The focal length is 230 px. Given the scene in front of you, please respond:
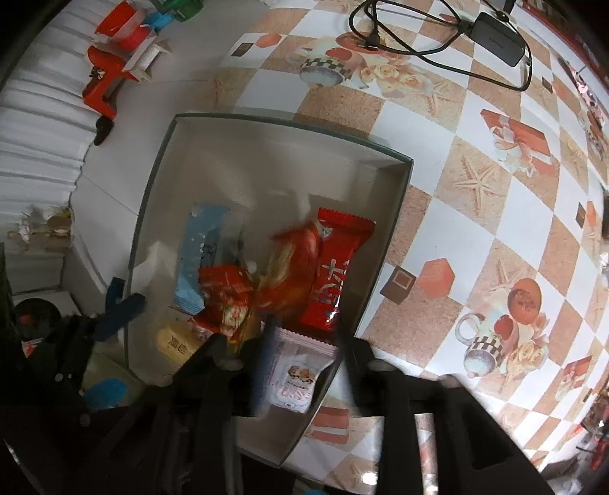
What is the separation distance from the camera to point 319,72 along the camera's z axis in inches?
5.32

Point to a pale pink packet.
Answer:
[295,374]

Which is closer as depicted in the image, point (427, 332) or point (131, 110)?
point (427, 332)

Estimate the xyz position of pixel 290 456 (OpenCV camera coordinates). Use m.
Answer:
(-0.014, 0.176, 0.156)

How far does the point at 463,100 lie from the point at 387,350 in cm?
18.9

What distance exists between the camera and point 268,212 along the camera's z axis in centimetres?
14.9

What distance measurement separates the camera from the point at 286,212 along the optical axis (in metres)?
0.146

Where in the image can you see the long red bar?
(333,268)

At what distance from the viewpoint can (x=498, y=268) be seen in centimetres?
11.9

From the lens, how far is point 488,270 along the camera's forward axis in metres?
0.121

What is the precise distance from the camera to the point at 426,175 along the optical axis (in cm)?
12.6

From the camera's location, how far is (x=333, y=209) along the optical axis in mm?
139

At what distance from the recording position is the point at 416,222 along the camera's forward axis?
0.421 feet

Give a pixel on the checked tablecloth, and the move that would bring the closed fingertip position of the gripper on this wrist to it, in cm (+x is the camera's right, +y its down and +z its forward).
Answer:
(476, 183), offset (11.1, -8.7, -1.0)

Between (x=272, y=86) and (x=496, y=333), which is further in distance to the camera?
(x=272, y=86)

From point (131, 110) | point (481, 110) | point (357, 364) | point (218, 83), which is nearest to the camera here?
point (357, 364)

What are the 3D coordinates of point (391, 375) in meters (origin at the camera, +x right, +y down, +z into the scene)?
(0.027, 0.037, 0.065)

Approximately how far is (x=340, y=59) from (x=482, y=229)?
162 mm

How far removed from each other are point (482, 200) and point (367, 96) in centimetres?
10.5

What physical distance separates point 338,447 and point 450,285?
0.154m
